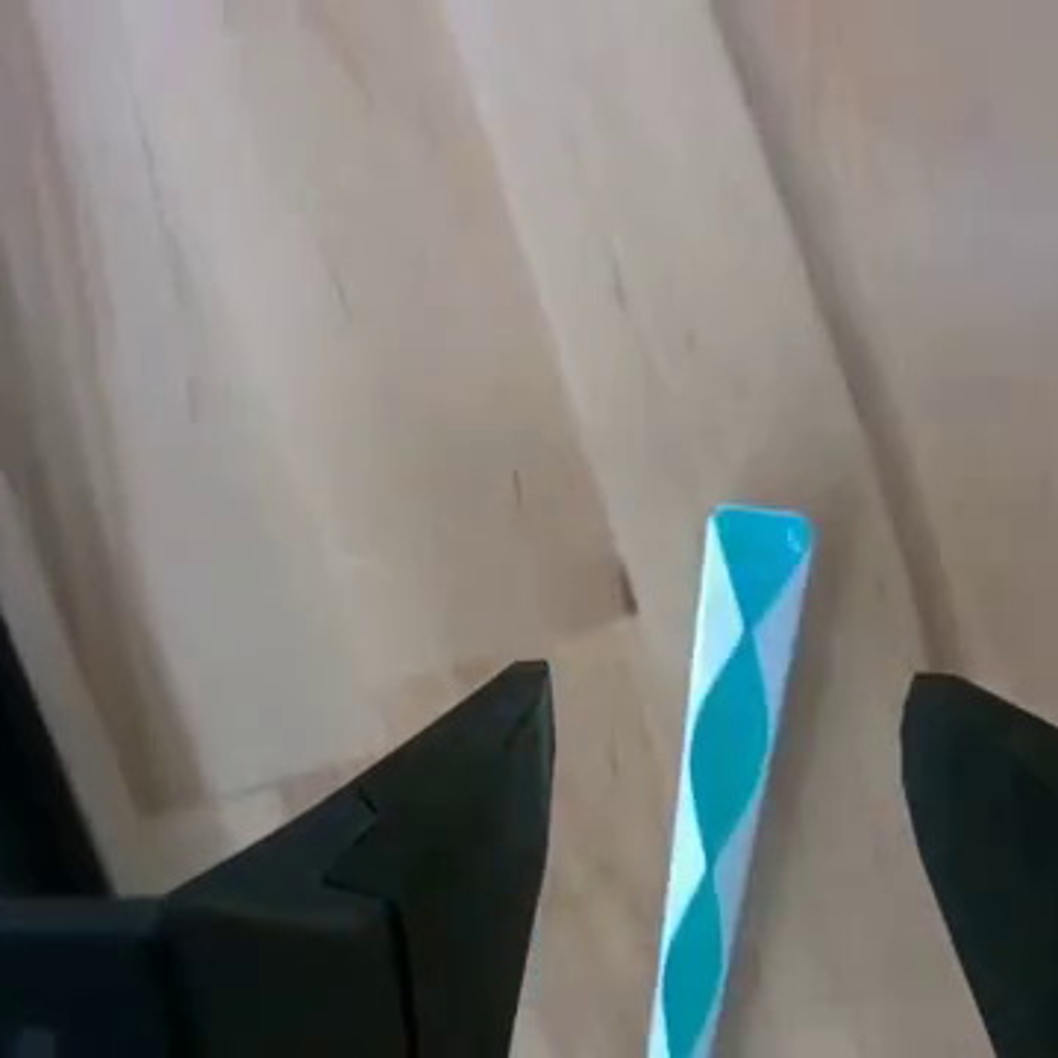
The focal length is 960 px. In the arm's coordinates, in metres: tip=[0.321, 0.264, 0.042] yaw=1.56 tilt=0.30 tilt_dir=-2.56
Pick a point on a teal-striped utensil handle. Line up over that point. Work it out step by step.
Teal-striped utensil handle: pixel (730, 771)
Where the gripper would land: (744, 664)
Gap right in the image ~ -0.002 m
Gap up in the image ~ -0.016 m
Image right, in the arm's axes = (cos(yaw), sin(yaw)) = (cos(1.56), sin(1.56)) = (0.011, 1.000)
Image up, in the arm's axes = (-sin(yaw), cos(yaw)) = (-1.000, 0.011)
Move = gap right * image right + gap up * image up = -0.002 * (0.011, 1.000) + (-0.016) * (-1.000, 0.011) = (0.016, -0.002) m
New position = tip + move = (0.321, 0.264) + (0.016, -0.002) = (0.337, 0.262) m
Length of the move = sqrt(0.016**2 + (-0.002)**2) = 0.016 m
Already lined up (within 0.02 m)? 0.016 < 0.02, so yes
